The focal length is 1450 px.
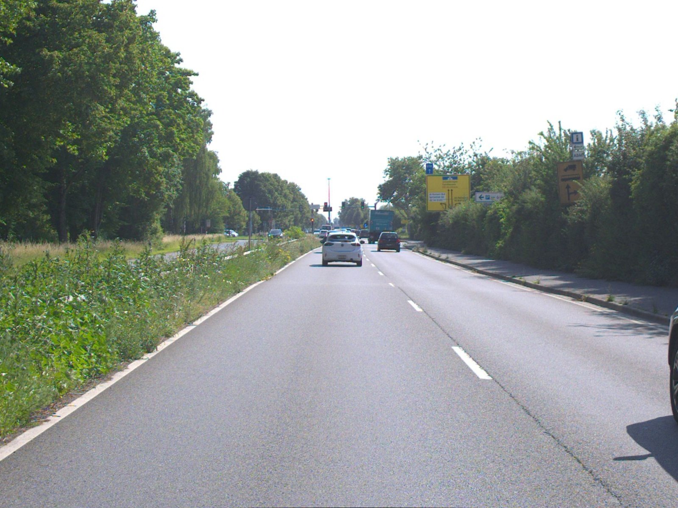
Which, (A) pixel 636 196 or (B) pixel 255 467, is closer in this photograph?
(B) pixel 255 467

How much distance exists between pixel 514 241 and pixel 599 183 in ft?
78.9

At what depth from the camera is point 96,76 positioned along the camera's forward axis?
2151 inches

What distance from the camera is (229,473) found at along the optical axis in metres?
8.97

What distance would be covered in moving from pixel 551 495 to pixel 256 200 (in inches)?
1819

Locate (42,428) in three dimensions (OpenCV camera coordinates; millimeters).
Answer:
(-2208, 1287, 10824)

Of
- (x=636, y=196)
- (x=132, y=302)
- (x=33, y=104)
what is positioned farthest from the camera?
(x=33, y=104)

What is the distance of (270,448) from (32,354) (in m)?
3.02

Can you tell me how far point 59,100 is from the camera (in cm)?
5788

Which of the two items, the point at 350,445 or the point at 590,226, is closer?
the point at 350,445

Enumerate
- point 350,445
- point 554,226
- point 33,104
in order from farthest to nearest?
point 33,104, point 554,226, point 350,445

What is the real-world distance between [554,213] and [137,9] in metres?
18.7

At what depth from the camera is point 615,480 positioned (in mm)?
8917

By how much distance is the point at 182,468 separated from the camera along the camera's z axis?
9.10 metres

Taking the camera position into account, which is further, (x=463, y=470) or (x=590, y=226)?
(x=590, y=226)

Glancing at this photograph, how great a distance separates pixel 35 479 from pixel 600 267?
36.0 metres

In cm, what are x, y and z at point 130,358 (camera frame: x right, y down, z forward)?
(-226, 113, 1577)

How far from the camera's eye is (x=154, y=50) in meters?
61.7

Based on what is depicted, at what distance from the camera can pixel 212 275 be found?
27836 mm

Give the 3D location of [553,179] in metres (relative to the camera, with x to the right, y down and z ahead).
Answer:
(8.37, -2.88, 56.59)

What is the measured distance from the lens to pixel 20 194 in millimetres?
59365

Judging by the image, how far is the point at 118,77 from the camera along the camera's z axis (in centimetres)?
5609

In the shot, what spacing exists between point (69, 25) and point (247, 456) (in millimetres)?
49617
